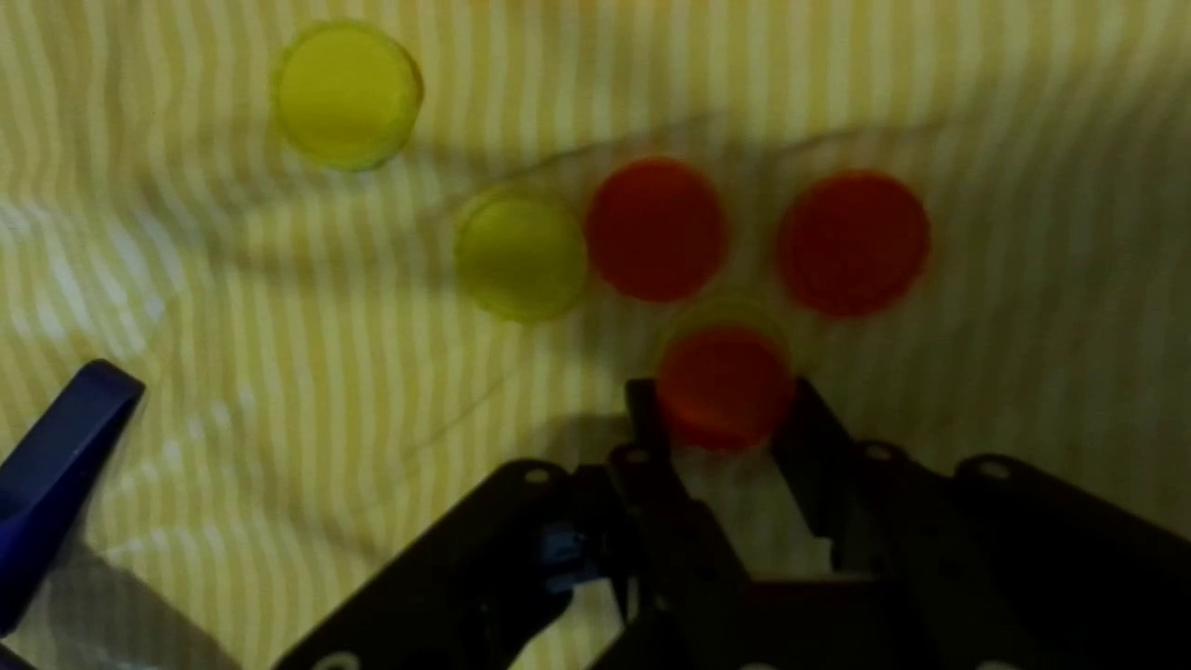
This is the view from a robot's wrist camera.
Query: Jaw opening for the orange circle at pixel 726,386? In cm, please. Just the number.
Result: 3.0
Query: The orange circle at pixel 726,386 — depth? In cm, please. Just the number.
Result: 14.5
